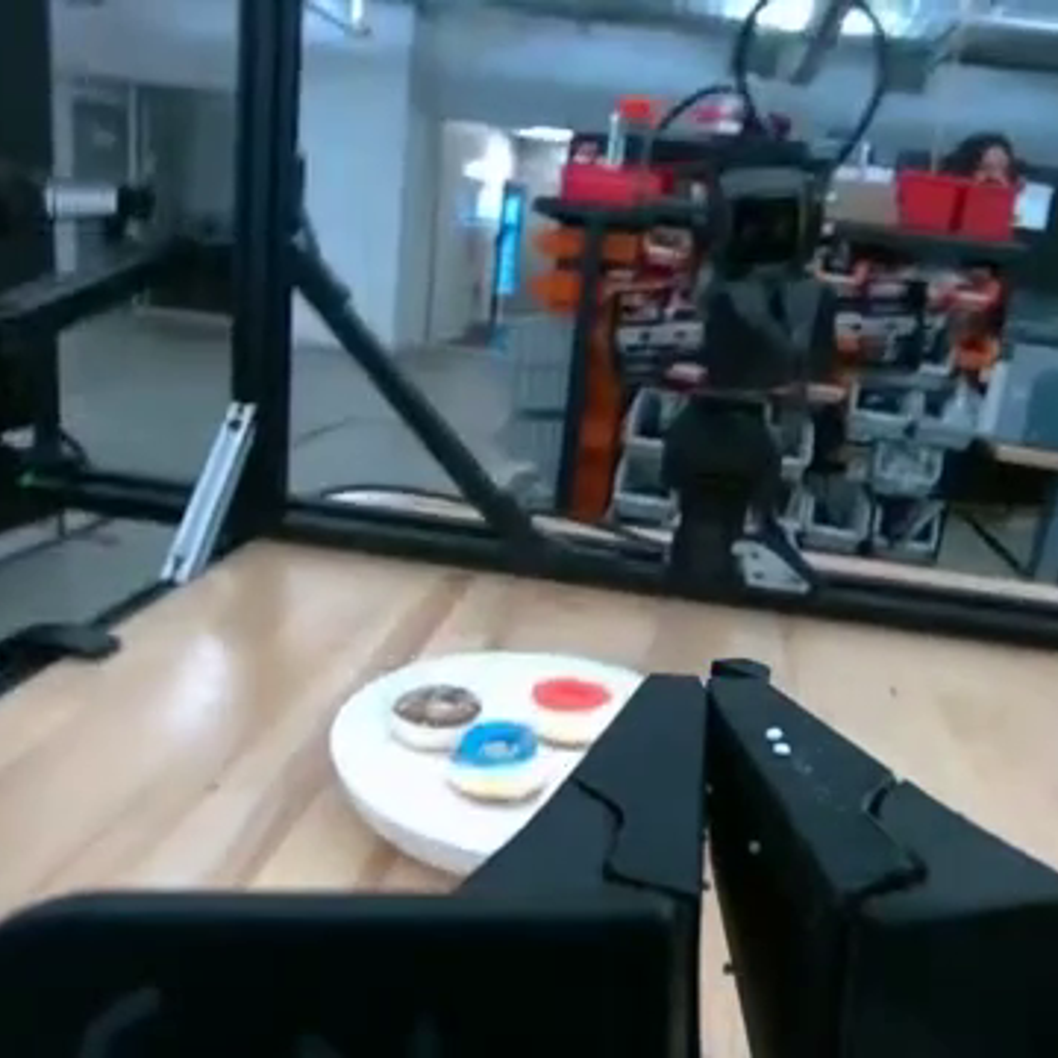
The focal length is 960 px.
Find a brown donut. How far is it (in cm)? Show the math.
Location: (436, 706)
Endpoints: (395, 706), (480, 706)
Size in pixels = 480 − 395 = 85 px
Real size ≈ 4.3 cm
Depth = focal length × real size ÷ size in pixels = 960 × 4.3 ÷ 85 = 48.6 cm
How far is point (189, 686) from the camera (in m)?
0.521
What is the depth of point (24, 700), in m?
0.482
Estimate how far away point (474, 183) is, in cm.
477.8
